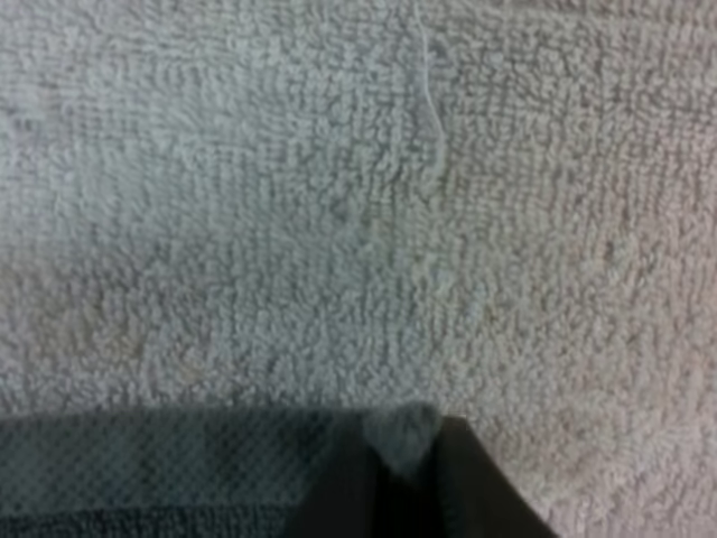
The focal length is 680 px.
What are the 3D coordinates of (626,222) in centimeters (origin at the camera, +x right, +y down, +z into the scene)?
(4.8, -1.0, 12.6)

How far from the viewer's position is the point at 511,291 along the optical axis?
0.128 meters

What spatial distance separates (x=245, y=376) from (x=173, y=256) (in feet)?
0.087

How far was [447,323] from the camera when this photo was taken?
12.8 centimetres

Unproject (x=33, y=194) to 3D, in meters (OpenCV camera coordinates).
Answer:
(-0.058, -0.015, 0.119)

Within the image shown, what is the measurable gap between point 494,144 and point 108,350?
0.079m

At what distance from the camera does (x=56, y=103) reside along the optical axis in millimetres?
115

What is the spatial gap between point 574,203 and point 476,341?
0.031m

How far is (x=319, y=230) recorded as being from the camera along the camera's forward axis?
0.412 ft

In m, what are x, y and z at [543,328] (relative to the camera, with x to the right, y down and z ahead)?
(0.034, 0.009, 0.130)

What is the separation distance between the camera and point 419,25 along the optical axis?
0.386 feet

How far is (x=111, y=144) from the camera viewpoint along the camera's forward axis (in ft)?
0.383

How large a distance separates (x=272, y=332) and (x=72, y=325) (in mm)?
36

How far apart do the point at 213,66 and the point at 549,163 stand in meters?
0.061

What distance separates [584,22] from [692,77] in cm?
2.1

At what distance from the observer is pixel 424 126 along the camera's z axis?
119 mm

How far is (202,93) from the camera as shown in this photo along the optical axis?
116mm

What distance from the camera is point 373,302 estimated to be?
0.415 feet
